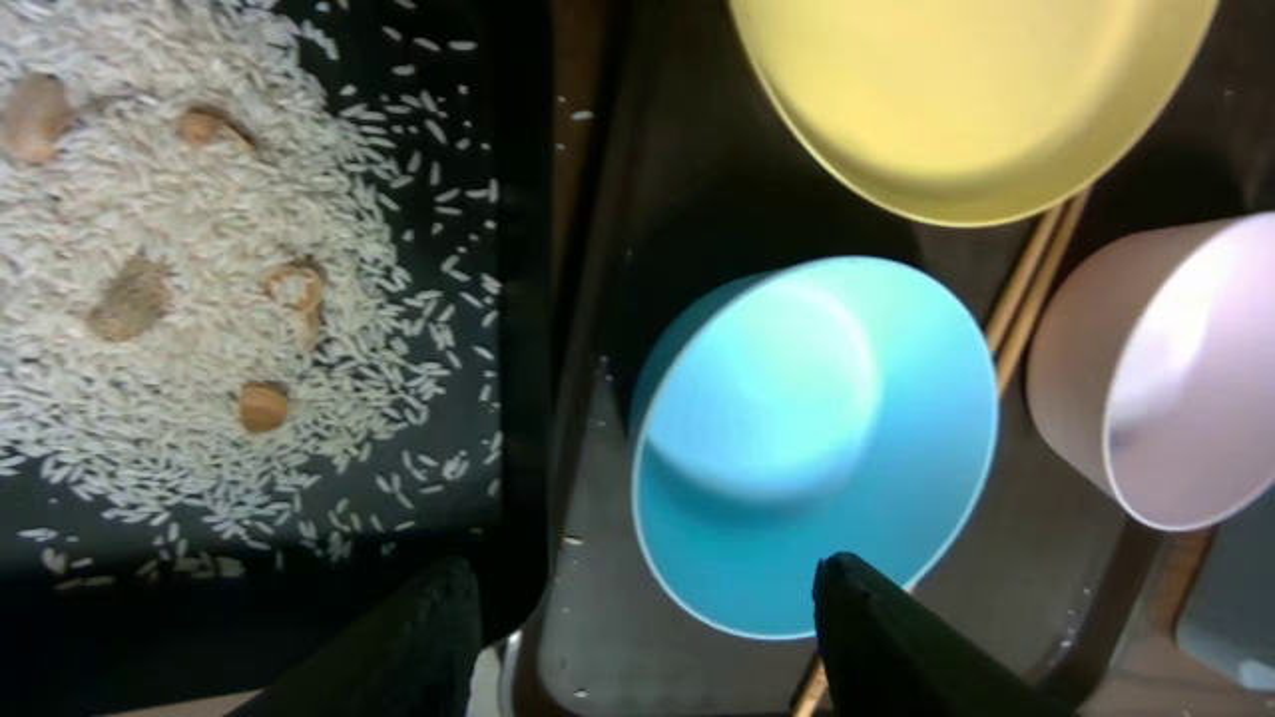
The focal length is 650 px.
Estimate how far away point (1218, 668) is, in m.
0.34
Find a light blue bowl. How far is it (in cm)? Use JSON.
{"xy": [817, 391], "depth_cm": 23.4}
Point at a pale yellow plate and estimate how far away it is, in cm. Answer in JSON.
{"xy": [967, 106], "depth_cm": 22.2}
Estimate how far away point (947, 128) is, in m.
0.22
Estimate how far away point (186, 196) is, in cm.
16.0
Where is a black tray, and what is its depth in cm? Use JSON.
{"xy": [126, 646], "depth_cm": 17.0}
